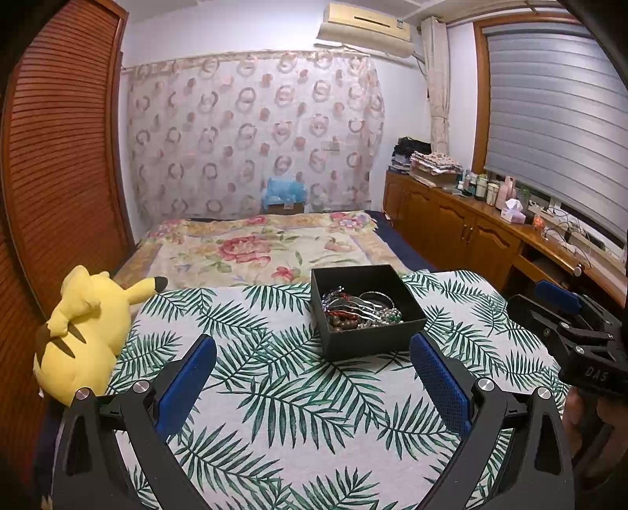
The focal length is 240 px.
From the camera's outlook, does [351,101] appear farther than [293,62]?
Yes

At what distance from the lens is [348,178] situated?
2.101m

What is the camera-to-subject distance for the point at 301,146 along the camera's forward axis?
6.271 feet

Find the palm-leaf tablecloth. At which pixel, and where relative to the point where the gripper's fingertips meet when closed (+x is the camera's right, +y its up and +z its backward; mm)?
(291, 396), offset (-25, -109, -110)

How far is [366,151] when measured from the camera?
199.6cm

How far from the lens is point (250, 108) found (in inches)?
64.34

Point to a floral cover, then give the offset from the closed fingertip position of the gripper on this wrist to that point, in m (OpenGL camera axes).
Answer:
(259, 247), offset (-0.265, 0.132, -1.026)

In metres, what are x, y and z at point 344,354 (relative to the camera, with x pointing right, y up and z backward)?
(0.036, -0.106, -0.279)

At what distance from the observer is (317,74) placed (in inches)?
62.14

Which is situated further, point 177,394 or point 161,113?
point 161,113

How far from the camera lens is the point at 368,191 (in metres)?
2.181

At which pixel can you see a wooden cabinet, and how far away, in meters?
(474, 234), 1.243 meters

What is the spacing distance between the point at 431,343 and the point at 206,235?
1.345 meters

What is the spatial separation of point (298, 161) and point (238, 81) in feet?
3.033

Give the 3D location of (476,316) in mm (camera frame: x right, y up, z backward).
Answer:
(285, -87, -350)

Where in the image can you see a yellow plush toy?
(84, 330)

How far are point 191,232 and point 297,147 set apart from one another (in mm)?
1209

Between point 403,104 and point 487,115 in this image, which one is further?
point 403,104

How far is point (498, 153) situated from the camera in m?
1.303

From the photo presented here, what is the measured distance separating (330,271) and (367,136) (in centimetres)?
202.5

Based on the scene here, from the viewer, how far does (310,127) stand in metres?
1.834

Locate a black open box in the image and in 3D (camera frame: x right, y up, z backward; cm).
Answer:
(367, 312), at (7.4, -6.2, -32.4)
